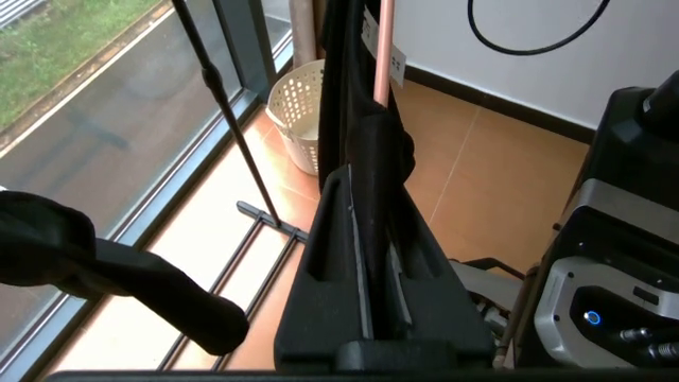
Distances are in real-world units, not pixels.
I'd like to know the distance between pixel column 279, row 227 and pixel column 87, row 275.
around 0.99 m
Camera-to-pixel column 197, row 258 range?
around 1.32 m
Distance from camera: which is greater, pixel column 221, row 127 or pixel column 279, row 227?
pixel column 221, row 127
